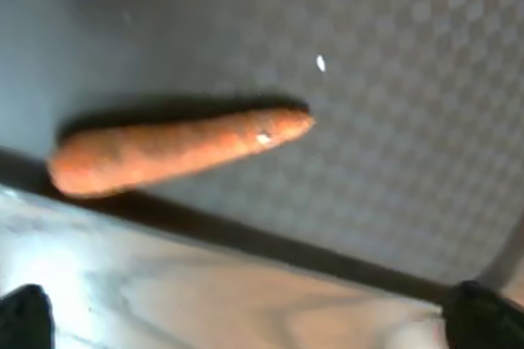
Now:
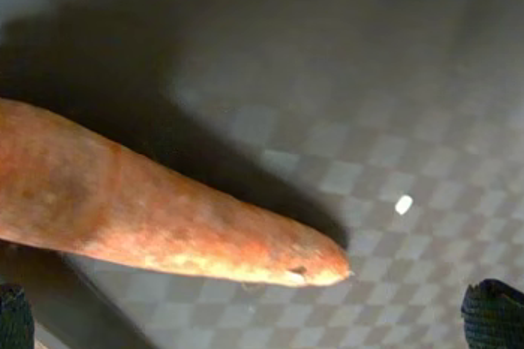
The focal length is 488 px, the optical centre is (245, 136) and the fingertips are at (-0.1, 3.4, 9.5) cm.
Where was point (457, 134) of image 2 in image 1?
[317, 6]
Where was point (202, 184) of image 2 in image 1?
[180, 120]
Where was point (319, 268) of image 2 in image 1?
[279, 127]
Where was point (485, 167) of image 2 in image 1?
[358, 9]
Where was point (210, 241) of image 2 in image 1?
[198, 146]
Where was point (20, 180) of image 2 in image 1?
[92, 164]
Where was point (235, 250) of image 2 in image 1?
[216, 143]
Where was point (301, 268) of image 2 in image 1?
[264, 132]
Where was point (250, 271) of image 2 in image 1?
[234, 149]
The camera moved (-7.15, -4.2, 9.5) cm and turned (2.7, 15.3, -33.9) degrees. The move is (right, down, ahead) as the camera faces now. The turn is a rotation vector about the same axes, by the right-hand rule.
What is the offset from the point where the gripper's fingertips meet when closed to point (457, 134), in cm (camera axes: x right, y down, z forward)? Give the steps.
In image 1: (317, 6)
Lens distortion: small
With the camera's turn undone = (317, 6) rotated by (-2.7, -15.3, 33.9) degrees = (245, 55)
Shift in x = 245 - 457 = -212 px
Pixels from centre = 245 - 245 = 0 px
Depth = (focal length * move right - pixels from centre * move ahead) / shift = (488 * (-7.15) - 0 * 9.5) / (-212) = (-3489.2 - 0) / (-212) = -3489.2 / (-212) = 16.5 cm
Right of the camera = (x - centre x) * depth / focal length = (457 - 245) * 16.5 / 488 = 7.2 cm
Down from the camera = (y - centre y) * depth / focal length = (134 - 136) * 16.5 / 488 = -0.1 cm
Offset = (right, down, depth) - fingertips = (7.2, -0.1, 16.5) - (-0.1, 3.4, 9.5) = (7.3, -3.5, 7.0) cm
Between the fingers? no
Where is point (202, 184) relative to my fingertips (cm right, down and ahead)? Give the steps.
In image 1: (180, 120)
Lens distortion: small
With the camera's turn undone = (180, 120) rotated by (-2.7, -15.3, 33.9) degrees = (63, 66)
Shift in x = 63 - 202 = -139 px
Pixels from centre = 63 - 245 = -182 px
Depth = (focal length * move right - pixels from centre * move ahead) / shift = (488 * (-7.15) - (-182) * 9.5) / (-139) = (-3489.2 - (-1729)) / (-139) = -1760.2 / (-139) = 12.7 cm
Right of the camera = (x - centre x) * depth / focal length = (202 - 245) * 12.7 / 488 = -1.1 cm
Down from the camera = (y - centre y) * depth / focal length = (184 - 136) * 12.7 / 488 = 1.2 cm
Offset = (right, down, depth) - fingertips = (-1.1, 1.2, 12.7) - (-0.1, 3.4, 9.5) = (-1.0, -2.2, 3.2) cm
Between the fingers? no
